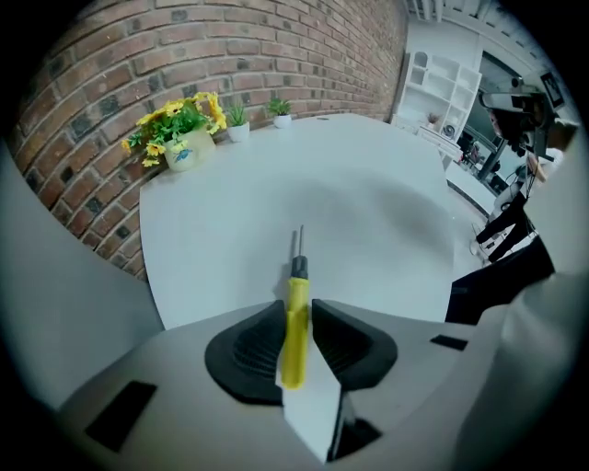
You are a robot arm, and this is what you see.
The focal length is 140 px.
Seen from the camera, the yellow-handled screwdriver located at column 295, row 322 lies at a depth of 97 millimeters.
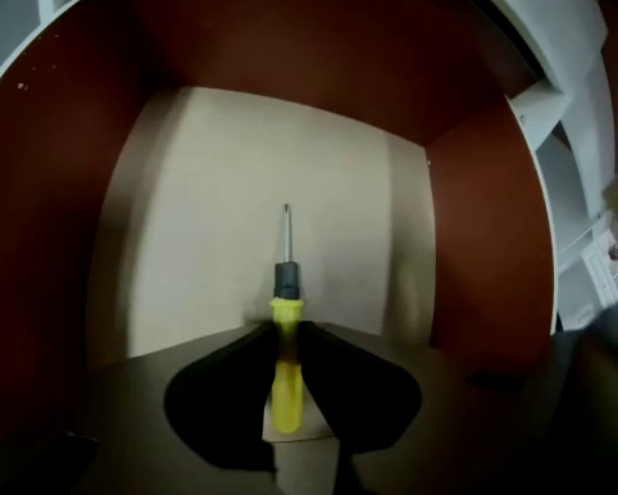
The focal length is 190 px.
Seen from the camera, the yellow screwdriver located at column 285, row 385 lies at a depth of 114 millimeters.
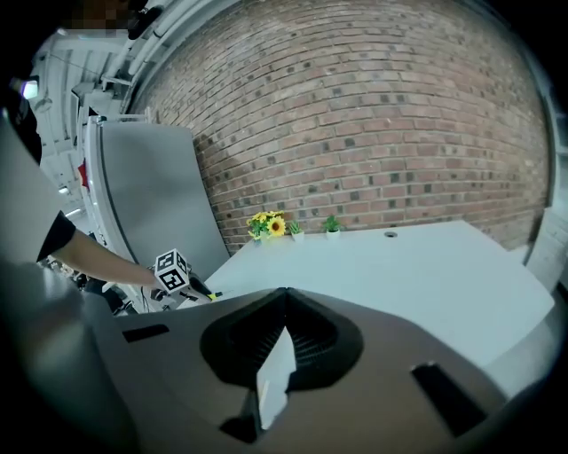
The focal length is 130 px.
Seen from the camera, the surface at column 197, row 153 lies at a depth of 699 millimeters.
